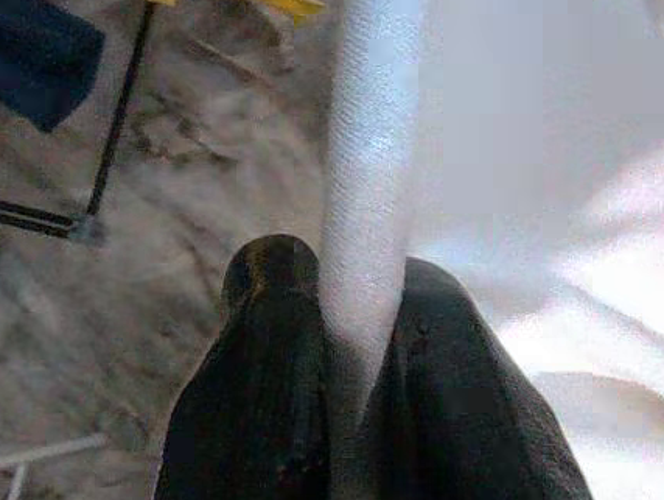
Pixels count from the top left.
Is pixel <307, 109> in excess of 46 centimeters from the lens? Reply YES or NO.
YES.
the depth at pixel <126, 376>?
106 centimeters.
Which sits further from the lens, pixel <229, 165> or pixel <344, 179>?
Pixel <229, 165>.
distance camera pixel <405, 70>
7 centimeters.
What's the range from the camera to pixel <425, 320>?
7 centimeters.
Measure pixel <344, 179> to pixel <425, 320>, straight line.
2 centimeters.
